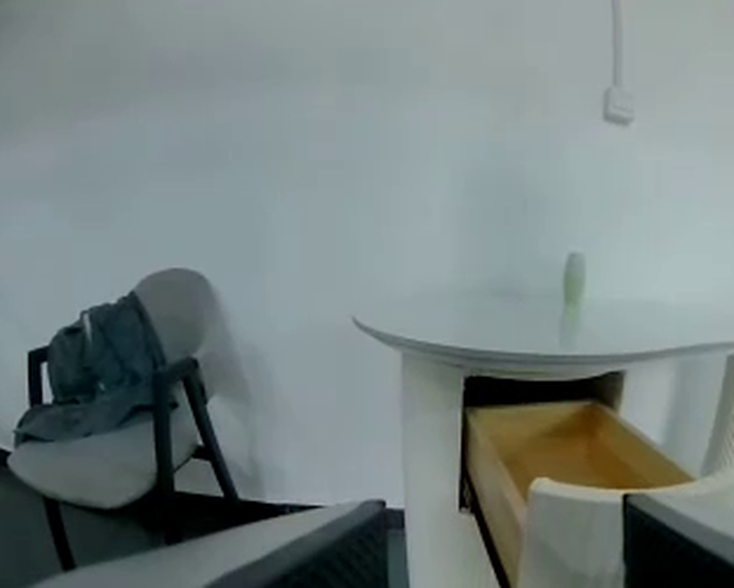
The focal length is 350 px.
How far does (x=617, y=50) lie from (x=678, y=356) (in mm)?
976

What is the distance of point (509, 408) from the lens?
0.46 m

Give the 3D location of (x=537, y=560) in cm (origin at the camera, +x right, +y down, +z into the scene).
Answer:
(10.4, 18.8, 18.5)

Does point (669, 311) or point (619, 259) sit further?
point (619, 259)

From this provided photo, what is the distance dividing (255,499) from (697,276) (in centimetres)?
156.4

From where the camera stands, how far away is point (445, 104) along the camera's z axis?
0.85 m

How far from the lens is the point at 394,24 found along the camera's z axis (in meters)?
0.85

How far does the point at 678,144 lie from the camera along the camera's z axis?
2.410 ft

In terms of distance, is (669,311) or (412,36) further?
(412,36)

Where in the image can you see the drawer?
[579,488]

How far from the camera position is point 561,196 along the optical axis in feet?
2.69

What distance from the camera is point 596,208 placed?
2.639 feet

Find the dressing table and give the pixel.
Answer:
[610,332]

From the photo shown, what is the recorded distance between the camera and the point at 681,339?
336mm

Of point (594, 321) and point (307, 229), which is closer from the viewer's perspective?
point (594, 321)

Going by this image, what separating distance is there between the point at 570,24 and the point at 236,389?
55.02 inches

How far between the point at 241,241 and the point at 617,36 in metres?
1.21

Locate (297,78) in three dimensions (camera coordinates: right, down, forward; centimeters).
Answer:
(-20.9, -55.8, 90.3)

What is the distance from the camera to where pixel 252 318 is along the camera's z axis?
3.228 ft
